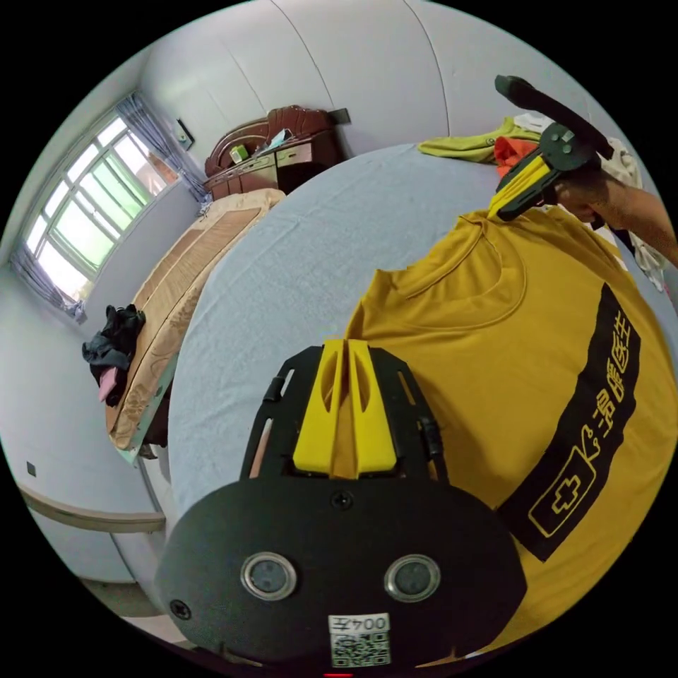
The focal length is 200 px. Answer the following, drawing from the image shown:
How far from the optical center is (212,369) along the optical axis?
0.732 feet

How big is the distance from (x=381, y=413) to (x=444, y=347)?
103 mm

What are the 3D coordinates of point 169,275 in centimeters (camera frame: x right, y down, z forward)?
(-142.3, -58.5, 121.1)

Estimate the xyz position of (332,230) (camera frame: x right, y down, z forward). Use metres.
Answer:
(-0.013, -0.171, 0.266)

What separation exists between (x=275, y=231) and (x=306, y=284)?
18.3 cm

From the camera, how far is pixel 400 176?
0.30 meters

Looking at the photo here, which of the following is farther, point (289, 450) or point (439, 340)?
point (439, 340)

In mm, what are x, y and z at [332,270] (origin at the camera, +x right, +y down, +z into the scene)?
(-11, -90, 227)

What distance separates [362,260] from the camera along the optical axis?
22.2 centimetres

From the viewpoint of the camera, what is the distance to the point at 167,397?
1.02 meters

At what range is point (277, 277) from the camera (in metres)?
0.26

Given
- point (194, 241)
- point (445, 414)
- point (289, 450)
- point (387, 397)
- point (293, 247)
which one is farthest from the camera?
point (194, 241)

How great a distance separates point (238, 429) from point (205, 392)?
77mm

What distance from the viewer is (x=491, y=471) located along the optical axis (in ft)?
0.34

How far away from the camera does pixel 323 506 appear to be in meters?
0.04

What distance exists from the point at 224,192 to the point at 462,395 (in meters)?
2.39

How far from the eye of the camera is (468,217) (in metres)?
0.20

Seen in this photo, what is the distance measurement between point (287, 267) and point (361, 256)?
105 mm

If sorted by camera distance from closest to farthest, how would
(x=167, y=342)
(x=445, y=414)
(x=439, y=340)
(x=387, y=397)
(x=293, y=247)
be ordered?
(x=387, y=397) → (x=445, y=414) → (x=439, y=340) → (x=293, y=247) → (x=167, y=342)

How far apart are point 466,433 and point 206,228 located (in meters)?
2.13

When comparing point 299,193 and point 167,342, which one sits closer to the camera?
point 299,193

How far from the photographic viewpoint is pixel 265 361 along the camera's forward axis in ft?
0.66

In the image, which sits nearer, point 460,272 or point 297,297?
point 460,272
